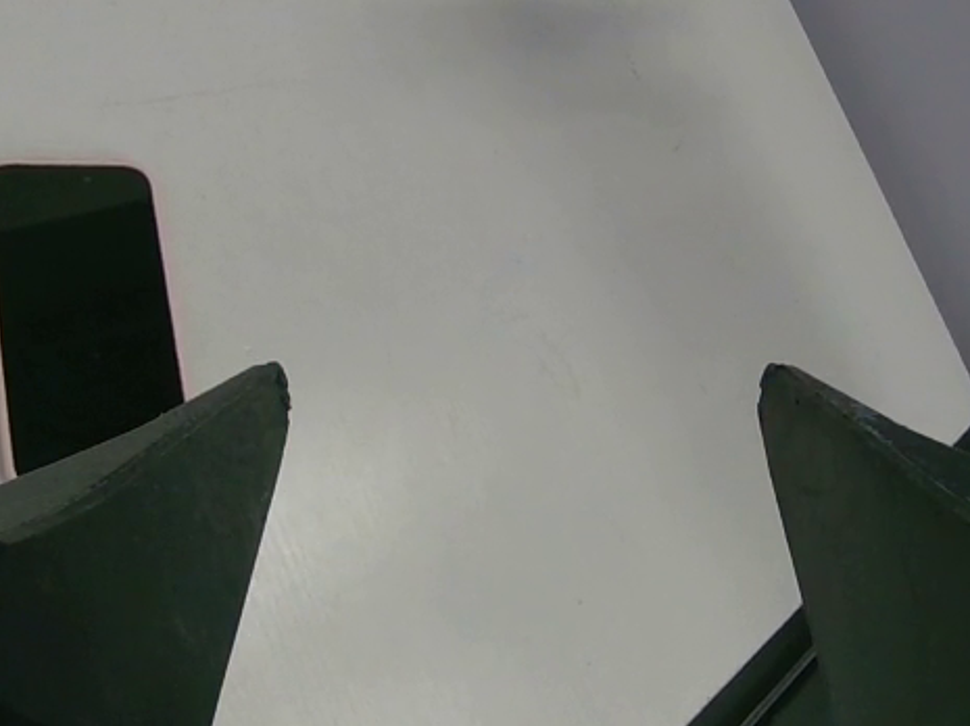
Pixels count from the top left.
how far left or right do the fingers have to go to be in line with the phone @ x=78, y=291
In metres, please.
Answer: left: 0.201 metres
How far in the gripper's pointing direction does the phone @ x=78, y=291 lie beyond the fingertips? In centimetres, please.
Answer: 14.7 centimetres
